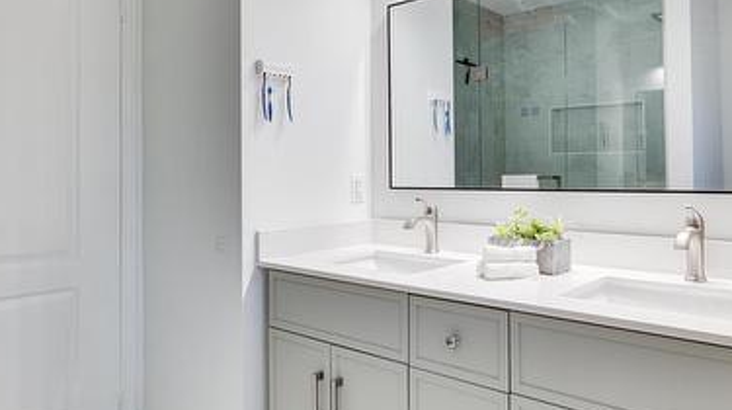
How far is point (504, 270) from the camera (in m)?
1.714
